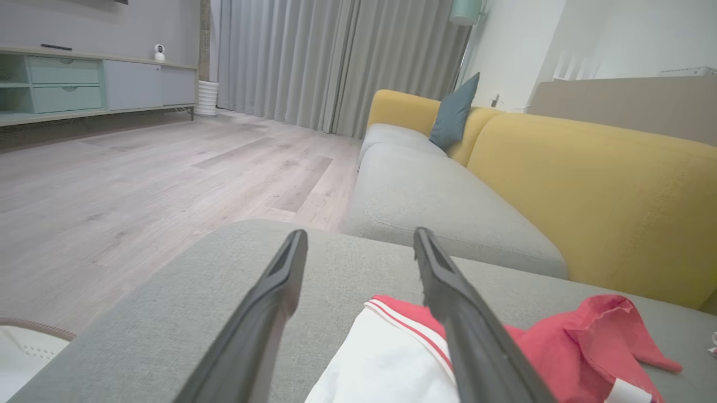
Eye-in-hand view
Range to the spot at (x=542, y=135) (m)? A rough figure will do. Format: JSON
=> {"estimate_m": 1.0}
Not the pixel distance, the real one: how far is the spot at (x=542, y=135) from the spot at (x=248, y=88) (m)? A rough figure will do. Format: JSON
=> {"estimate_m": 3.6}
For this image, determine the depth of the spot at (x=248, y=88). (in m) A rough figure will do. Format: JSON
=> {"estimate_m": 3.6}
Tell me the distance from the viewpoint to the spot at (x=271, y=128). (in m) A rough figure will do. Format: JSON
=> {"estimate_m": 3.2}
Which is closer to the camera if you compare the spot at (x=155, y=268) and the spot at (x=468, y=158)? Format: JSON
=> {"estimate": "spot at (x=155, y=268)"}
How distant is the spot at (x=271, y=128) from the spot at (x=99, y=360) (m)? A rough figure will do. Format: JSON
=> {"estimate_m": 3.3}
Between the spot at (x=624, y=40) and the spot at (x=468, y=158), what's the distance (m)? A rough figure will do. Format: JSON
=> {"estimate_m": 1.0}
